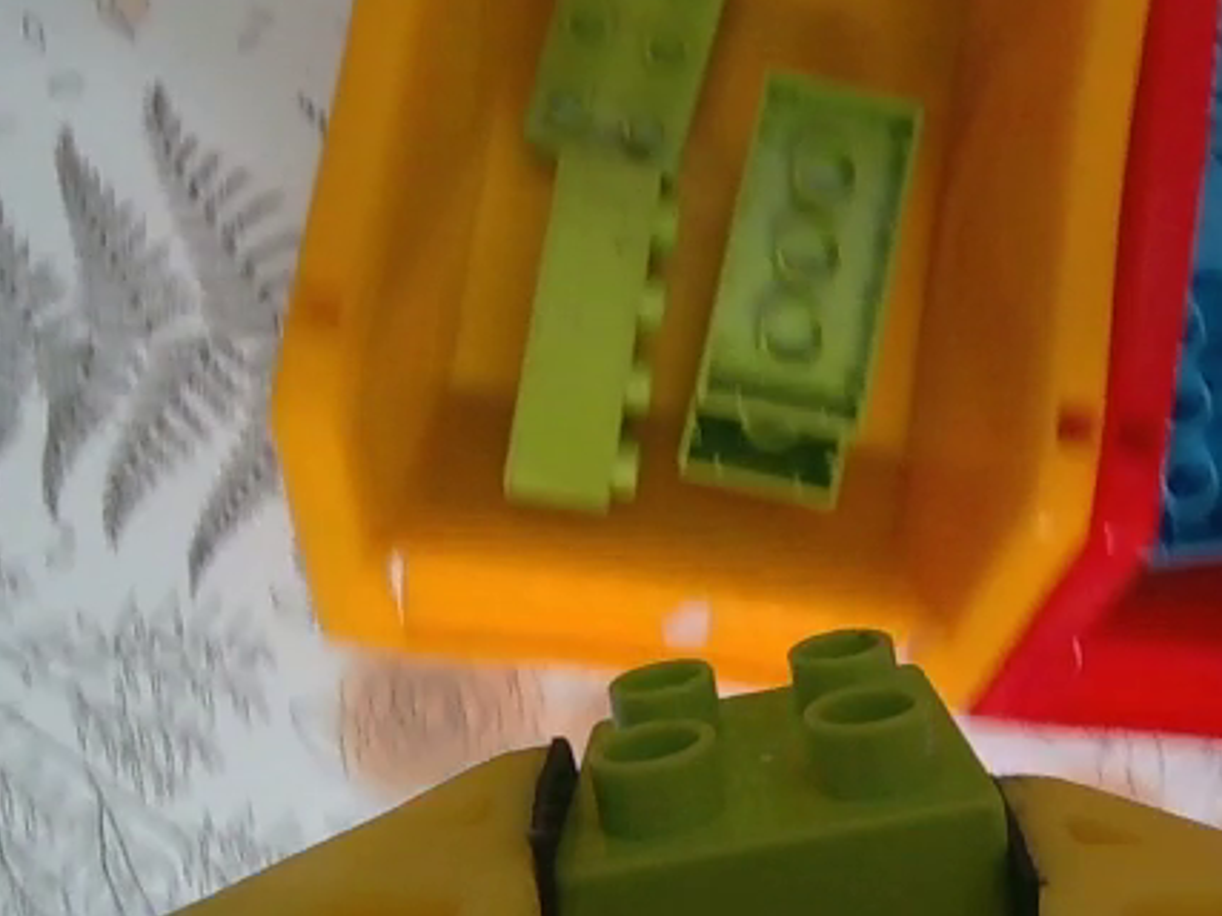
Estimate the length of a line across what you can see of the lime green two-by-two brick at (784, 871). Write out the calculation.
True size ~ 3.1 cm
Edges: (548, 911), (1010, 833)
Size in the image = sqrt((1010 - 548)**2 + (911 - 833)**2) = 469 px
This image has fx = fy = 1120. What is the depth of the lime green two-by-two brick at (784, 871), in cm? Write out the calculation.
Depth = focal length * true size / size in the image = 1120 * 3.1 / 469 = 7.4 cm
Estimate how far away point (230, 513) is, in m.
0.226
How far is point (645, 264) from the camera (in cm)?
20.6
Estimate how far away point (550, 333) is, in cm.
20.3
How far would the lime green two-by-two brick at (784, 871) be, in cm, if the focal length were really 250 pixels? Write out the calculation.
Depth = focal length * true size / size in the image = 250 * 3.1 / 469 = 1.7 cm
